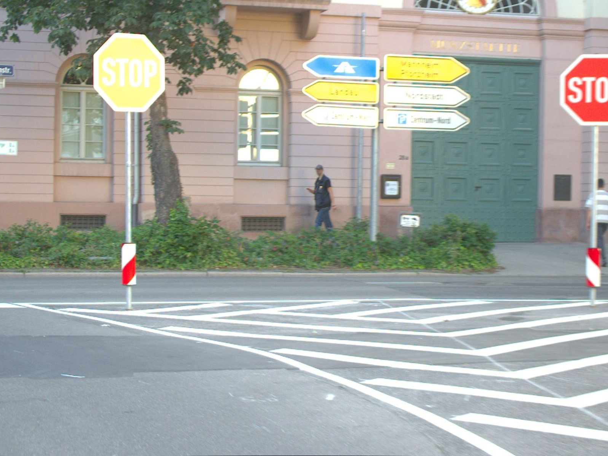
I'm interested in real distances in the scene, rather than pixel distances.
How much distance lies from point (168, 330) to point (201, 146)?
16402mm

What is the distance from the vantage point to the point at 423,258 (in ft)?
81.3

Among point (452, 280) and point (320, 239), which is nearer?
point (452, 280)

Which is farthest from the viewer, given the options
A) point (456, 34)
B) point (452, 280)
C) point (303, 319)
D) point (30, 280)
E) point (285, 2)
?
point (456, 34)

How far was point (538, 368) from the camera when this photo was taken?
35.9 feet

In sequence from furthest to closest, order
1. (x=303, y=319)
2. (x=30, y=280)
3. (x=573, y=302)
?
(x=30, y=280) → (x=573, y=302) → (x=303, y=319)

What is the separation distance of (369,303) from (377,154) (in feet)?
47.1

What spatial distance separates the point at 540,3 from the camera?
106 feet

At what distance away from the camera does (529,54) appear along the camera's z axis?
105 ft

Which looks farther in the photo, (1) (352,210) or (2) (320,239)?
(1) (352,210)

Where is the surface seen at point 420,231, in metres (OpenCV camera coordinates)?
(2.78, 0.08, 31.14)

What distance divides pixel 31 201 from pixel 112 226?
418cm

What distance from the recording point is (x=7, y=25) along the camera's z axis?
28.7 m

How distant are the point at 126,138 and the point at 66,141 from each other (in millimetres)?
1410

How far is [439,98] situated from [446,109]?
622 cm

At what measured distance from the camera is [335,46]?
30137 mm

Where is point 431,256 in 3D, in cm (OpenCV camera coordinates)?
(243, 54, 2480)

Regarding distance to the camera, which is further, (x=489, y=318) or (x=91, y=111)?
(x=91, y=111)

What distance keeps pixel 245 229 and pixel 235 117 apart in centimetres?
564

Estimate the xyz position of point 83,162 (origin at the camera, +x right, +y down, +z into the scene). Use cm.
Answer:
(-501, -146, 2947)

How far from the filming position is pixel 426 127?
83.2ft

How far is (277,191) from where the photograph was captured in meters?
30.1

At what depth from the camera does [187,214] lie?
24.0m
